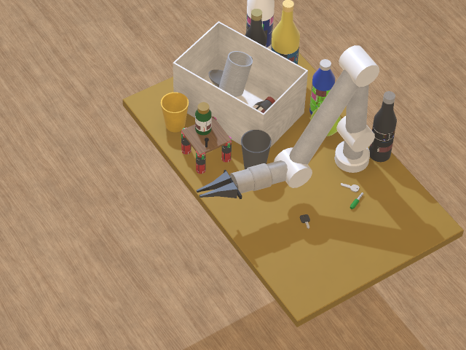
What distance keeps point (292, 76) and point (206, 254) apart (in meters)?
0.967

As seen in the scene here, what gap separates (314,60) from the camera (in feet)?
15.766

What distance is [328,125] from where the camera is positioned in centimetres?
319.1

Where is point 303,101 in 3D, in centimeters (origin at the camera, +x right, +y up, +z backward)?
(19.4, 20.0, -350.5)

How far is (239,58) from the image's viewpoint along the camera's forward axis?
3.445 metres

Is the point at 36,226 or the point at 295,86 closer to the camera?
the point at 295,86

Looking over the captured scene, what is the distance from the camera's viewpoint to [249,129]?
3398 mm

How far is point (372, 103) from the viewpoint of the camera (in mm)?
4673

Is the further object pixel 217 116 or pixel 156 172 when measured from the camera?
pixel 156 172

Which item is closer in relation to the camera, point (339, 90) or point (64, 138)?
point (339, 90)

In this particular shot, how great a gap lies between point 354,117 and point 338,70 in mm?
1529

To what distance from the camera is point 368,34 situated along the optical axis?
4.896 metres

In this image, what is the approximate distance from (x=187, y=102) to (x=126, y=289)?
0.927 meters

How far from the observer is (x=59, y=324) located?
4060 mm

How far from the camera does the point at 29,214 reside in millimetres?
4329

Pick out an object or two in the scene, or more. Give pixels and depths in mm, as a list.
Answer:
- bottle (321, 84): 3433 mm
- cup (175, 111): 3507 mm

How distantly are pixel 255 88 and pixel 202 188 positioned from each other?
509 mm

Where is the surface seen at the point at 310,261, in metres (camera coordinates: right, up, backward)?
(0.195, -0.217, -3.236)
